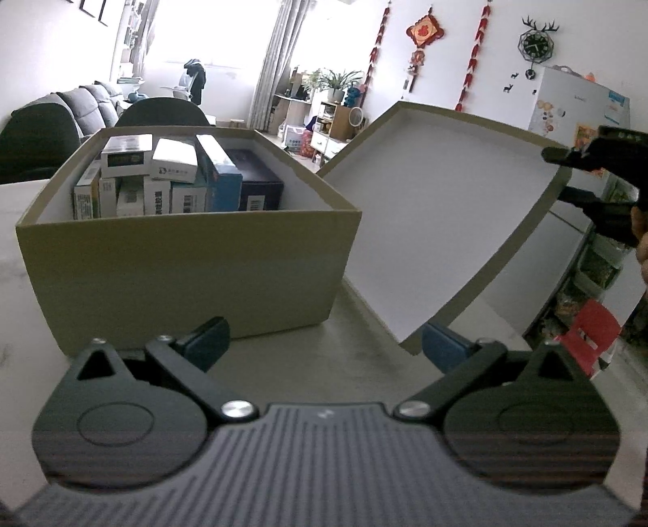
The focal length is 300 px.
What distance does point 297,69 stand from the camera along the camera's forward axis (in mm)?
4258

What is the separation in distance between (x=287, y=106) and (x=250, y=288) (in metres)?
4.488

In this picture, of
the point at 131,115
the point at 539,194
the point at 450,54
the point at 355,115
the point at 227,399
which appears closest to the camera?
the point at 227,399

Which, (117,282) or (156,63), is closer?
(117,282)

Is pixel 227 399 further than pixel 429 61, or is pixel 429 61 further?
pixel 429 61

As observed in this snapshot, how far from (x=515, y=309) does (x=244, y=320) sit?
1657mm

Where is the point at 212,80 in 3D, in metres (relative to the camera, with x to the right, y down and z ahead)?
(-1.698, -2.604, 3.738)

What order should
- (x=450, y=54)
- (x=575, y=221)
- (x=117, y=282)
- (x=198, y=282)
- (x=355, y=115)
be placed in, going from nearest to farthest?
(x=117, y=282) → (x=198, y=282) → (x=575, y=221) → (x=450, y=54) → (x=355, y=115)

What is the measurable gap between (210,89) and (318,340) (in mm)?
4709

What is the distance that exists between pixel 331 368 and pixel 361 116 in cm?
331.5

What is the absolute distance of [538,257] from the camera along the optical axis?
1.282 meters

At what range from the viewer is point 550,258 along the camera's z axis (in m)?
1.218

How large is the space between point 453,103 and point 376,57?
128.8 cm

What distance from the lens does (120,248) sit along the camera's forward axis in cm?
14.2

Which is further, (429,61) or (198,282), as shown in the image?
(429,61)

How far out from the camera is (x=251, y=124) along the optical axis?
4347mm

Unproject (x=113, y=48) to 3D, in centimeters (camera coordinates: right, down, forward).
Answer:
(-230.8, -224.3, 206.6)

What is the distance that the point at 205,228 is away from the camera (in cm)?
16.6

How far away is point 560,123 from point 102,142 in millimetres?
1647

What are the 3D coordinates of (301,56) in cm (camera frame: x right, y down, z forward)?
(-38.9, -323.6, 413.4)

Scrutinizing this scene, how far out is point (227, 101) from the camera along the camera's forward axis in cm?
404.7

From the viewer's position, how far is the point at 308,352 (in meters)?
0.239

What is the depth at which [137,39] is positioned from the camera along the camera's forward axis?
260.2 cm
